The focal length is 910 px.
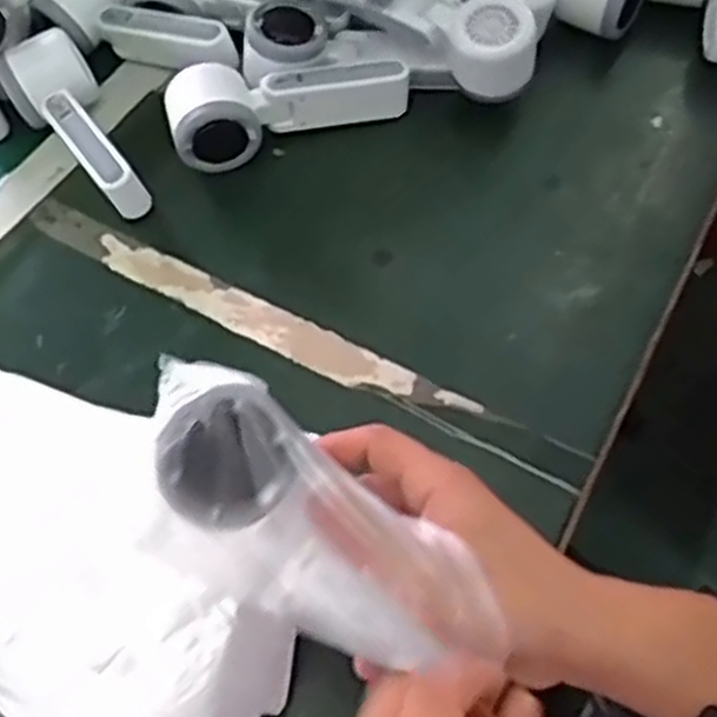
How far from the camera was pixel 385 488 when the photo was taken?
40.9cm

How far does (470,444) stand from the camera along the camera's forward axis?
527 mm

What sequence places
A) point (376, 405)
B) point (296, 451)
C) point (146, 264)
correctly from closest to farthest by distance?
point (296, 451) → point (376, 405) → point (146, 264)

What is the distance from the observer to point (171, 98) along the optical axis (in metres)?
0.623

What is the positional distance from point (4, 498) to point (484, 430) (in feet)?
0.843

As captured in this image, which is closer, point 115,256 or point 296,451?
point 296,451

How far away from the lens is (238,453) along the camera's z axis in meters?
0.373

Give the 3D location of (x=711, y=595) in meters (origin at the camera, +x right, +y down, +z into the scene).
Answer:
(0.146, 0.097, 0.386)

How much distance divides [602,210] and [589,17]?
6.86 inches

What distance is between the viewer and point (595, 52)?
2.256ft

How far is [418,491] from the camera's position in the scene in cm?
39.7

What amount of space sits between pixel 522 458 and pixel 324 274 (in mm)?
180

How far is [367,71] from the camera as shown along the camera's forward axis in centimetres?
61.9

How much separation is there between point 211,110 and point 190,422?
297 millimetres

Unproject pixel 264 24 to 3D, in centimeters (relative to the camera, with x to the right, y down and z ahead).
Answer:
(-6.6, -23.4, 62.0)

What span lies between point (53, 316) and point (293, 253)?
15.6 centimetres

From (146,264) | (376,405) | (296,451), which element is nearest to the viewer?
(296,451)

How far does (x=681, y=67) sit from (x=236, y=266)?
376 millimetres

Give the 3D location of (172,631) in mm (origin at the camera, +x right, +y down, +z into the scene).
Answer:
(-85, 124, 439)

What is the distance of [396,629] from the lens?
1.229ft

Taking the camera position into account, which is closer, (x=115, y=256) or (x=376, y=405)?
(x=376, y=405)

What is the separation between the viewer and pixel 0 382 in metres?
0.501
